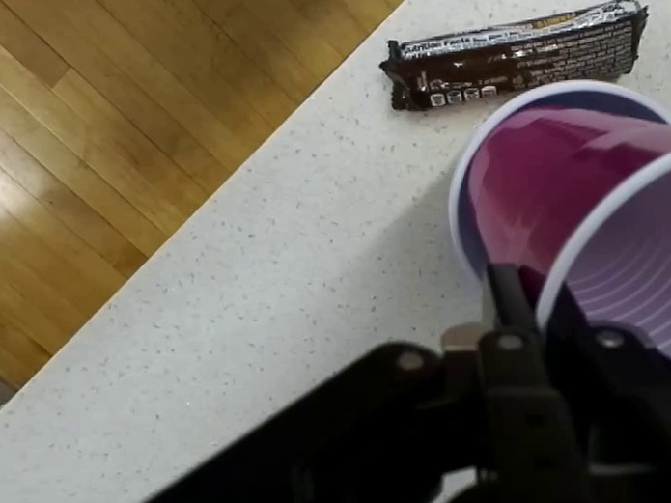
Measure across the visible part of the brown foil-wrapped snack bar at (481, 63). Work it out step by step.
Physical span ≈ 12.1 cm
Edge pixels: (392, 80), (641, 33)
Apparent span = sqrt((641 - 392)^2 + (80 - 33)^2) = 253 px
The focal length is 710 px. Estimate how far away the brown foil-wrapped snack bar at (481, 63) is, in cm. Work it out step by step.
Depth = focal length * physical span / apparent span = 710 * 12.1 / 253 = 34.0 cm
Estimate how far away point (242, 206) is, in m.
0.389
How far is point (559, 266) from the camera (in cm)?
14.9
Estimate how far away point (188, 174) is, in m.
1.209
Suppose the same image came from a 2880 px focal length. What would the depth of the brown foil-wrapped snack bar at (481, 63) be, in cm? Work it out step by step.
Depth = focal length * physical span / apparent span = 2880 * 12.1 / 253 = 137.7 cm
